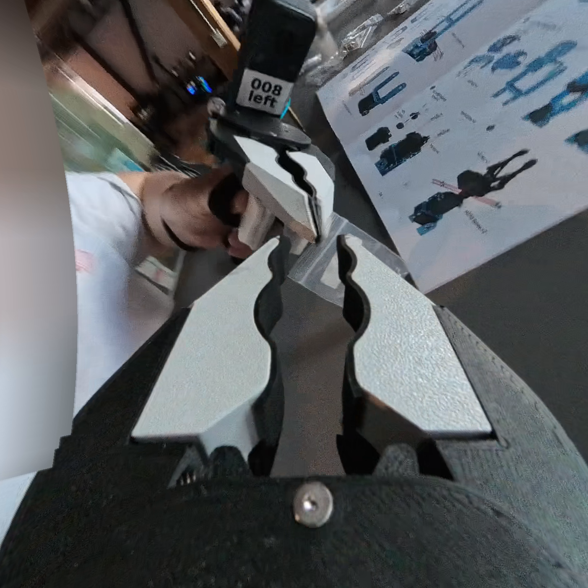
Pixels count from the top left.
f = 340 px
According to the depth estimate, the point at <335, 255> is one hundred seventy-two millimetres from the camera.
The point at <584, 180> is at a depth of one hundred fifty-eight millimetres.
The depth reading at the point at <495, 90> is two hundred thirty-two millimetres.
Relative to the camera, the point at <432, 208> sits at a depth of two hundred thirteen millimetres.
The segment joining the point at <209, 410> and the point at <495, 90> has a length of two hundred ninety-three millimetres.
